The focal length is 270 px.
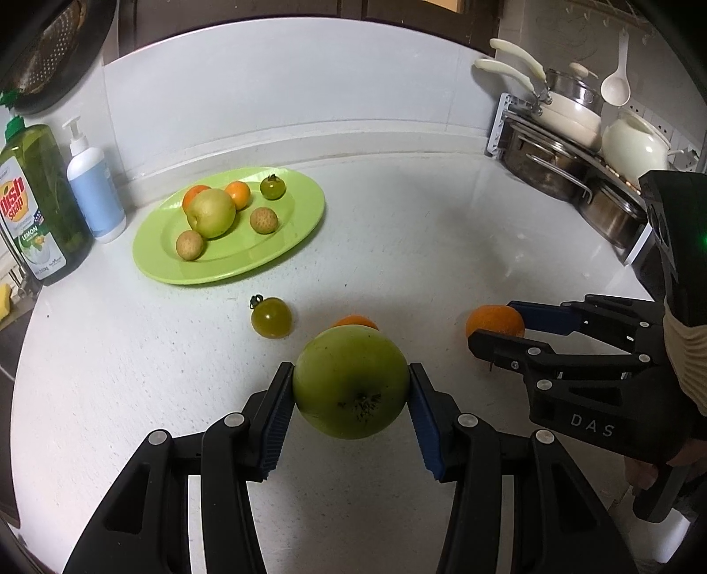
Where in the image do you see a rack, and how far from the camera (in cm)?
(497, 125), 43.5 cm

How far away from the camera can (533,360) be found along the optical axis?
0.103 metres

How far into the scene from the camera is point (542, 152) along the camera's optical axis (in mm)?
359

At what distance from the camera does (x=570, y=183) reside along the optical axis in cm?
37.3

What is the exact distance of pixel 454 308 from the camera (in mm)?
209

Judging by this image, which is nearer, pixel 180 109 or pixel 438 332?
pixel 438 332

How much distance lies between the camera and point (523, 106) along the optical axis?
1.321ft

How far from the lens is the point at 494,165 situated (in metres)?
0.470

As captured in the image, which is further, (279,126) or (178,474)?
(279,126)

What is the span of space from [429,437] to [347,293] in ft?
0.492

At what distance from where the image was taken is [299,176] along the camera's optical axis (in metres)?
0.308

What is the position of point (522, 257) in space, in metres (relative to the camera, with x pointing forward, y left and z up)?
(0.262, -0.197, 0.047)

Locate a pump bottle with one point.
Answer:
(95, 190)

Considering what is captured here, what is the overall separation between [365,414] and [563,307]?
0.144 meters

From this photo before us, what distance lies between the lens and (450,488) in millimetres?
120

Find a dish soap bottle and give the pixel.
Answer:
(31, 208)

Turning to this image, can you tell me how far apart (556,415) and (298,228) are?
23.7cm

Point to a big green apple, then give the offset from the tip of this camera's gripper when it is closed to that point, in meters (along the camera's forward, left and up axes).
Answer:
(351,384), offset (-0.039, -0.001, 0.005)

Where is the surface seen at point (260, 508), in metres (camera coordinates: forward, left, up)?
(0.109, 0.048, -0.114)

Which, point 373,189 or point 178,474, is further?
point 373,189

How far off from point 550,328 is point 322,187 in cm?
30.0
